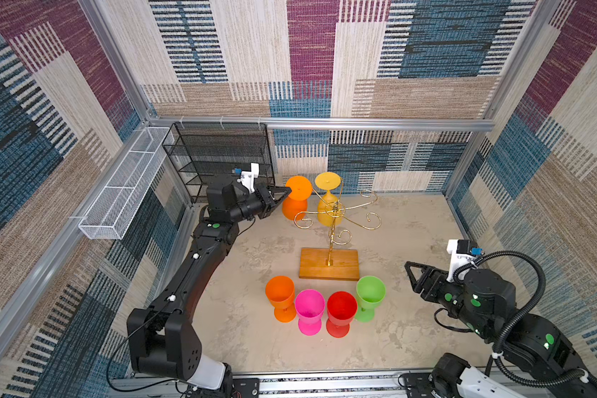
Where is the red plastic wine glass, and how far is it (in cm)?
(342, 306), 78.0 cm
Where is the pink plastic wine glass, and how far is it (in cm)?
(310, 303), 81.7 cm
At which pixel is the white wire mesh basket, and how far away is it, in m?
(109, 217), 0.713 m
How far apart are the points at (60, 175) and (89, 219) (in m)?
0.115
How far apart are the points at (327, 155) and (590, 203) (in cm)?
79.4
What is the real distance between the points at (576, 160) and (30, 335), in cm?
128.8
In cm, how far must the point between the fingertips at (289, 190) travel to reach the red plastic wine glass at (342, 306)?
36.4
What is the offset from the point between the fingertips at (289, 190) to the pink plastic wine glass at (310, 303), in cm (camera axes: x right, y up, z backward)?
5.8, -33.5, -6.8
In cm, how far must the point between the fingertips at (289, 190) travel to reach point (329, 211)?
12.5
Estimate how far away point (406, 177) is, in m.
1.221
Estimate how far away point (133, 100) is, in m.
0.877
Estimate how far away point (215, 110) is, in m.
0.944
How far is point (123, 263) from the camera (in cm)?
83.3
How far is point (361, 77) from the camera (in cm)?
87.0
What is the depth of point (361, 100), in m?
0.935
